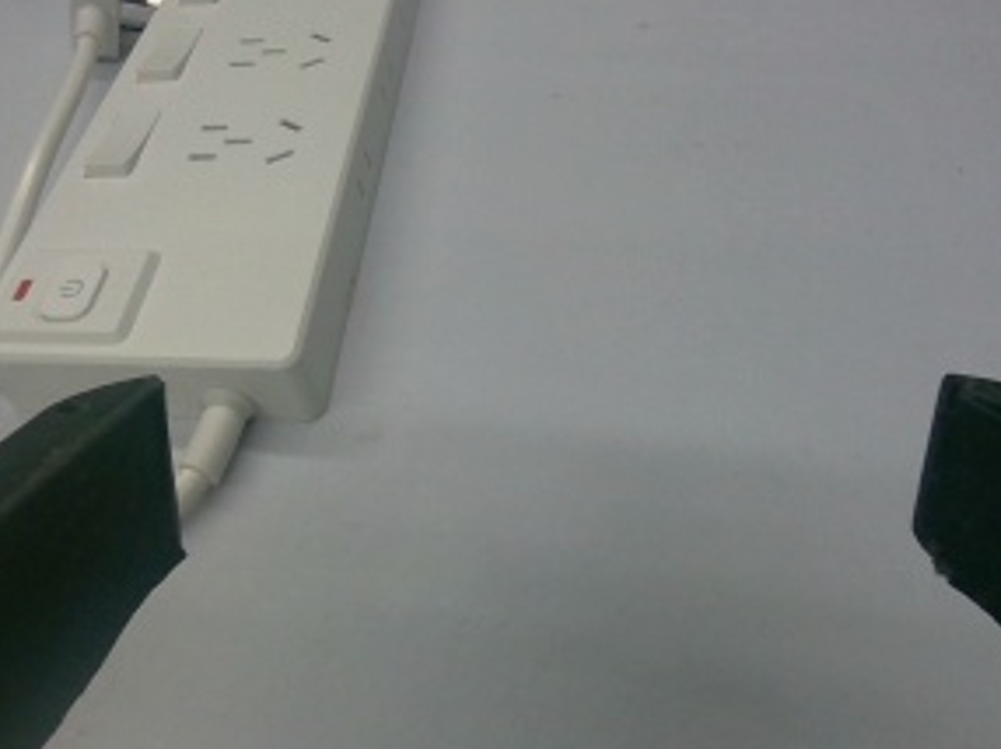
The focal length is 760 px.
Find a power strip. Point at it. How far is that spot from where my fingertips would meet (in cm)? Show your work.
Where the fingertips would meet: at (531, 396), depth ≈ 11.2 cm
Power strip: at (180, 274), depth ≈ 19.2 cm
Forward = object depth - fingertip depth = 19.2 - 11.2 = 8.0 cm
Right of the fingertips ≈ -8.2 cm
Down from the fingertips ≈ -2.6 cm
Total distance = √(forward² + right² + down²) = √(8.0² + (-8.2)² + (-2.6)²) = 11.7 cm
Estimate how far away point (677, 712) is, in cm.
14.7
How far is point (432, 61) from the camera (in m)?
0.28
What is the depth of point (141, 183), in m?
0.21
